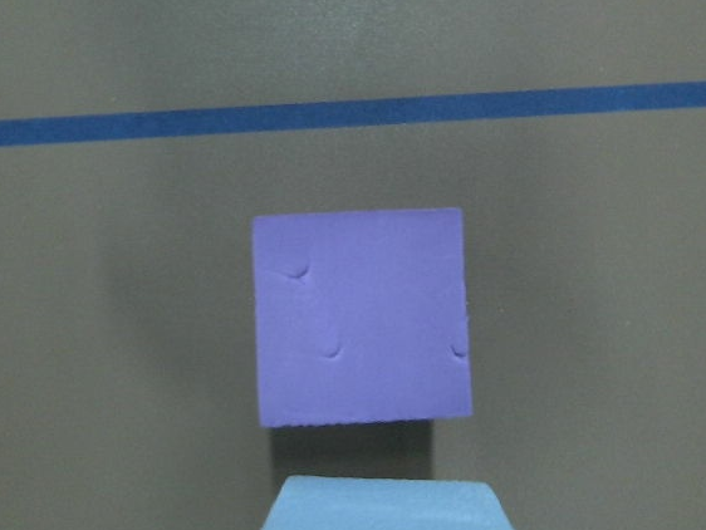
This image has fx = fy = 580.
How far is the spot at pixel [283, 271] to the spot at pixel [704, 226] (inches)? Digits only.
6.7
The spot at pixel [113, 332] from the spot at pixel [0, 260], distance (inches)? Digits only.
2.0
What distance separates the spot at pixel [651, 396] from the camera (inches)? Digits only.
9.0
